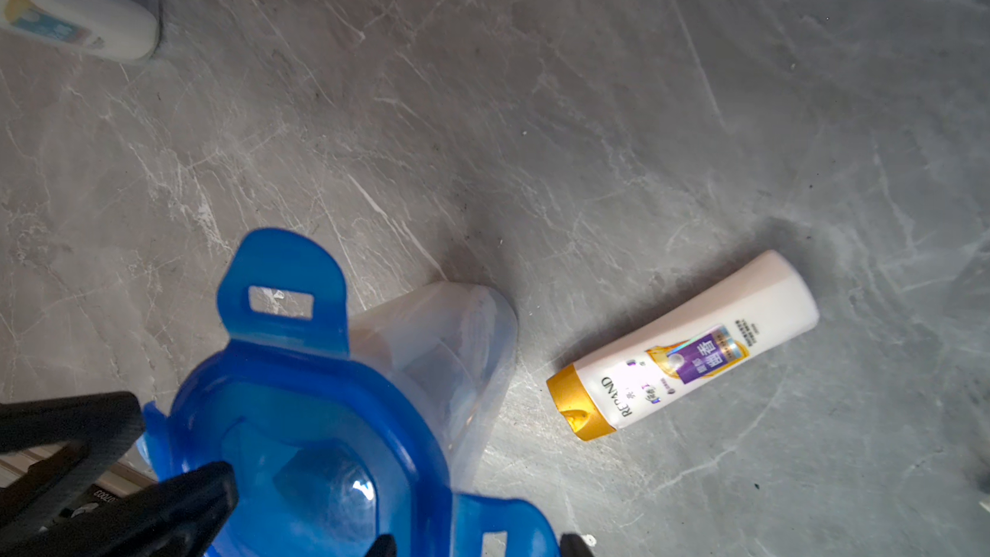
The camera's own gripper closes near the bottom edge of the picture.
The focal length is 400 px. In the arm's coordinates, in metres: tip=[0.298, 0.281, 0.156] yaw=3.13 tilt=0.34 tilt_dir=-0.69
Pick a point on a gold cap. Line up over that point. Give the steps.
Gold cap: pixel (577, 407)
Where the gripper would land: (479, 555)
Gap right in the image ≈ 0.020 m
Gap up in the image ≈ -0.015 m, after correcting for the viewing angle (in raw pixels, the point is above the landing spot)
Image right, in the arm's axes = (cos(yaw), sin(yaw)) = (cos(3.13), sin(3.13)) = (-1.000, 0.012)
Image up, in the arm's axes = (-sin(yaw), cos(yaw)) = (-0.012, -1.000)
Move = gap right * image right + gap up * image up = 0.020 * (-1.000, 0.012) + (-0.015) * (-0.012, -1.000) = (-0.020, 0.015) m
Target = tip + move = (0.298, 0.281) + (-0.020, 0.015) = (0.278, 0.296) m
Length of the move = sqrt((-0.020)^2 + 0.015^2) = 0.025 m
Lined up to begin with (within 0.02 m)? 0.025 >= 0.02, so no
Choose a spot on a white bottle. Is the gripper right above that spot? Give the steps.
White bottle: pixel (758, 309)
Where the gripper would land: (479, 555)
Gap right in the image ≈ 0.093 m
Gap up in the image ≈ 0.038 m
Image right, in the arm's axes = (cos(yaw), sin(yaw)) = (cos(3.13), sin(3.13)) = (-1.000, 0.012)
Image up, in the arm's axes = (-sin(yaw), cos(yaw)) = (-0.012, -1.000)
Move = gap right * image right + gap up * image up = 0.093 * (-1.000, 0.012) + 0.038 * (-0.012, -1.000) = (-0.093, -0.037) m
Target = tip + move = (0.298, 0.281) + (-0.093, -0.037) = (0.205, 0.244) m
Length of the move = sqrt((-0.093)^2 + (-0.037)^2) = 0.100 m
Lined up (within 0.02 m)? 0.100 >= 0.02, so no
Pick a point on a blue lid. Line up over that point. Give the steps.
Blue lid: pixel (329, 447)
Where the gripper would land: (479, 555)
Gap right in the image ≈ -0.036 m
Gap up in the image ≈ 0.024 m
Image right, in the arm's axes = (cos(yaw), sin(yaw)) = (cos(3.13), sin(3.13)) = (-1.000, 0.012)
Image up, in the arm's axes = (-sin(yaw), cos(yaw)) = (-0.012, -1.000)
Move = gap right * image right + gap up * image up = -0.036 * (-1.000, 0.012) + 0.024 * (-0.012, -1.000) = (0.036, -0.024) m
Target = tip + move = (0.298, 0.281) + (0.036, -0.024) = (0.334, 0.257) m
Length of the move = sqrt(0.036^2 + (-0.024)^2) = 0.043 m
Lined up to begin with (within 0.02 m)? 0.043 >= 0.02, so no
